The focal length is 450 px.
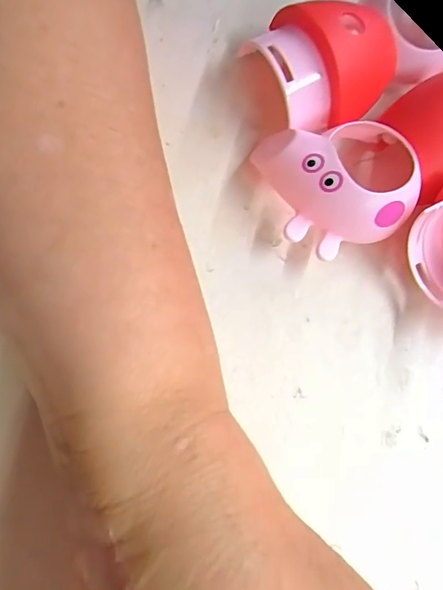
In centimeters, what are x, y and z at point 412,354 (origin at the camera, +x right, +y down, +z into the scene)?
(7.2, 2.2, 16.9)

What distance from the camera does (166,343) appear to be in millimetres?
100

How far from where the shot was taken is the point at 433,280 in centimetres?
17.0

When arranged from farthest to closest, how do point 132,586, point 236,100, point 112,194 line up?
1. point 236,100
2. point 112,194
3. point 132,586

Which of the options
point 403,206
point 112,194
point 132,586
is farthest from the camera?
point 403,206

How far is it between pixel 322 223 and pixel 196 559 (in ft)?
0.393

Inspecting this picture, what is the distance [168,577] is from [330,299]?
0.380 ft

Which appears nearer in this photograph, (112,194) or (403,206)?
(112,194)

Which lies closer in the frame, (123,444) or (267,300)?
(123,444)

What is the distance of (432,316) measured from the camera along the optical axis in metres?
0.171

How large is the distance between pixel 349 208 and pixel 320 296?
3.4 centimetres

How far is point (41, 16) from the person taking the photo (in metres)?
0.111

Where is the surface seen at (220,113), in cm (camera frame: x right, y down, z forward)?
(-0.1, -7.6, 18.6)

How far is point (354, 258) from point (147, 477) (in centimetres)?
12.1

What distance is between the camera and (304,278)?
0.172 metres

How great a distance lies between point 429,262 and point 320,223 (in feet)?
0.143

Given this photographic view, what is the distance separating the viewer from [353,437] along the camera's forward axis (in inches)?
6.34

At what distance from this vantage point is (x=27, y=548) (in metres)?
0.140

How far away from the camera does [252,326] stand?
16.5 centimetres

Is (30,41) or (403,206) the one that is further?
(403,206)

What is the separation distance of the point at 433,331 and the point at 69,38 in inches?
6.08

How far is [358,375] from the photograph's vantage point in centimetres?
16.6

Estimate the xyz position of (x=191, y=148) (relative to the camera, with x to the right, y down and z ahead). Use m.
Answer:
(-0.013, -0.061, 0.187)
